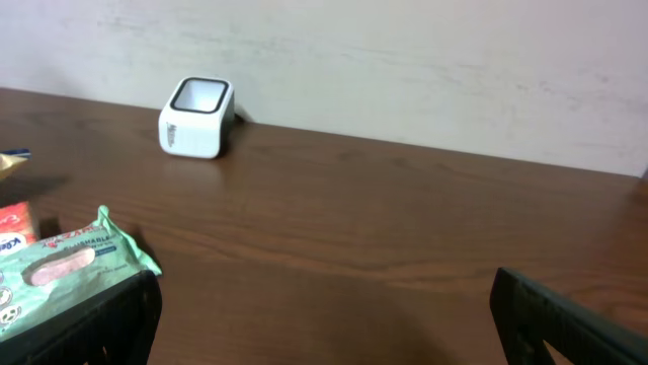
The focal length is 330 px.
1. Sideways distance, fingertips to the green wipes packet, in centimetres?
It comes to 19.9 cm to the left.
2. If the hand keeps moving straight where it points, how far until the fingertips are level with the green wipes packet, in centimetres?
About 12.1 cm.
